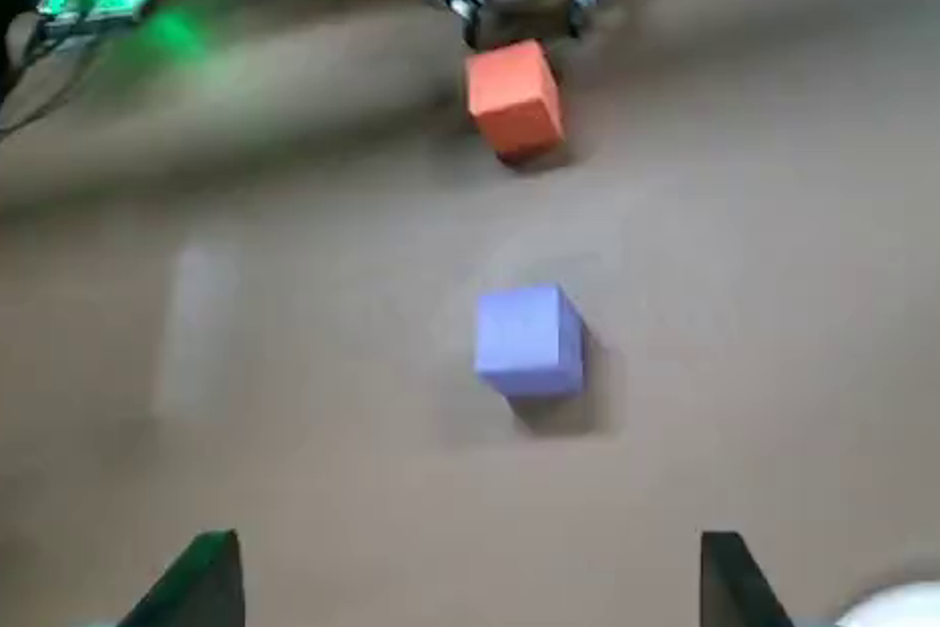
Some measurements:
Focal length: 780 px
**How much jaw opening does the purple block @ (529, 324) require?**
Something like 7.5 centimetres.

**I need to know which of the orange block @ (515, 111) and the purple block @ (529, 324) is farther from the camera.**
The orange block is further away.

